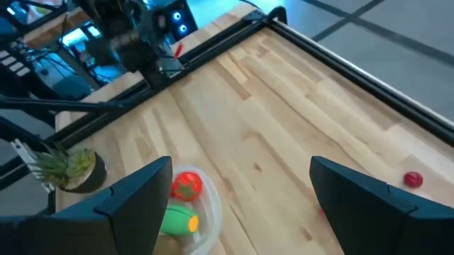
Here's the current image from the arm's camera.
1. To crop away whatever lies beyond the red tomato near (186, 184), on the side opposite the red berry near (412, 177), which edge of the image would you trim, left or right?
left
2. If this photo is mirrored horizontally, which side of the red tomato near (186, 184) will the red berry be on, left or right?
left
